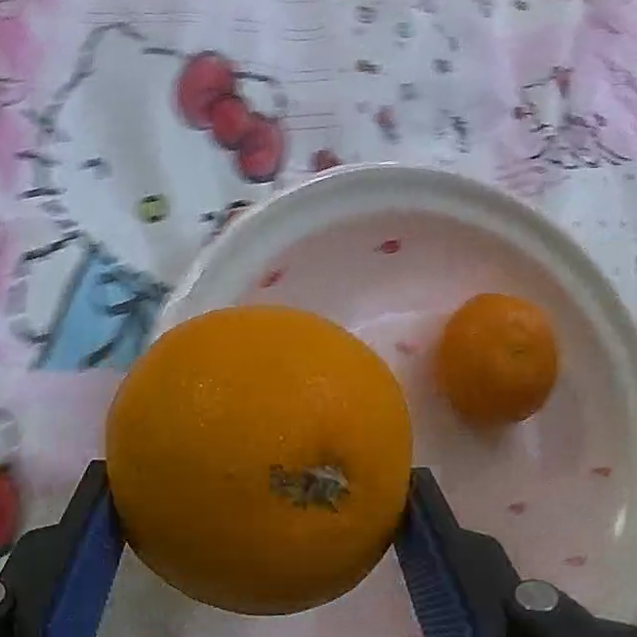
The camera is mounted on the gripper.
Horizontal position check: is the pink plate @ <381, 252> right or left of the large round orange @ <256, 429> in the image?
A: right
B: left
A

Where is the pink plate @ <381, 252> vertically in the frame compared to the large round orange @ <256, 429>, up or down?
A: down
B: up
B

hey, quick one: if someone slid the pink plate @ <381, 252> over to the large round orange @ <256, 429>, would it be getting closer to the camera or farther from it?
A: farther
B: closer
B

